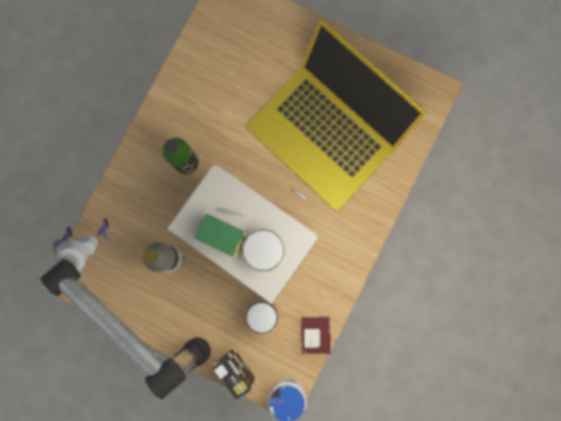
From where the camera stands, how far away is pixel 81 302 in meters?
1.168

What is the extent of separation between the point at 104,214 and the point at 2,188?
0.845 metres

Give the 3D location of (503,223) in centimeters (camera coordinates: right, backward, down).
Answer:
(78.1, -212.6, 4.5)

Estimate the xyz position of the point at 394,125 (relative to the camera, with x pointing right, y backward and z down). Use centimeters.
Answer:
(27.5, -146.8, -20.5)

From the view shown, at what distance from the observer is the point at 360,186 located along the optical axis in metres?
1.535

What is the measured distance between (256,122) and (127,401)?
1.134 meters

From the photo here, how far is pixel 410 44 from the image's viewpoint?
2.204m

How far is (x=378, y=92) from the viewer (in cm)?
141.9

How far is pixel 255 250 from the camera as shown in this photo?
1209 millimetres

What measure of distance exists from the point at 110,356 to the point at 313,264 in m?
0.966

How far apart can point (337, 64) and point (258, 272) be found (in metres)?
0.553

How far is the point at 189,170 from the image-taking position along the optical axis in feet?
4.996

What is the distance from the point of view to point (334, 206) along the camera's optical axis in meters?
1.530

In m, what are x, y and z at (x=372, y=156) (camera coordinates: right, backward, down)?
(0.234, -1.541, -0.138)

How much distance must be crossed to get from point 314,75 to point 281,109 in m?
0.121

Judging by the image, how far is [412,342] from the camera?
2091 millimetres

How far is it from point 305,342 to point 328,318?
8.1 centimetres

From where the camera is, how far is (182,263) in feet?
4.980
